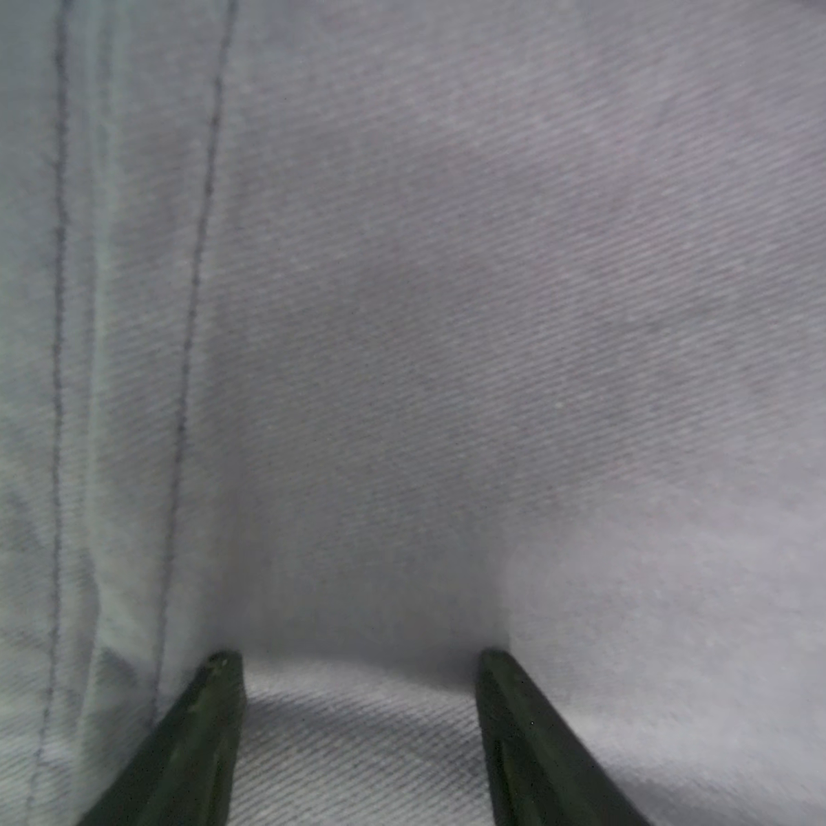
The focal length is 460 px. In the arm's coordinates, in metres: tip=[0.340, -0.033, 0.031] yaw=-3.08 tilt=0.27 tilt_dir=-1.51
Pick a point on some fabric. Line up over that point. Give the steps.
Fabric: pixel (504, 325)
Spot straight below the gripper: (358, 639)
Error right in the picture ≈ 0.029 m
Error up in the picture ≈ 0.065 m
Picture right, in the arm's axes = (cos(yaw), sin(yaw)) = (cos(-3.08), sin(-3.08)) = (-0.998, -0.062)
Picture up, in the arm's axes = (-sin(yaw), cos(yaw)) = (0.062, -0.998)
Move = error right * picture right + error up * picture up = 0.029 * (-0.998, -0.062) + 0.065 * (0.062, -0.998) = (-0.025, -0.067) m
New position = tip + move = (0.340, -0.033) + (-0.025, -0.067) = (0.315, -0.100) m
Distance to move = sqrt((-0.025)^2 + (-0.067)^2) = 0.072 m
Lined up already (within 0.02 m)? 0.072 >= 0.02, so no
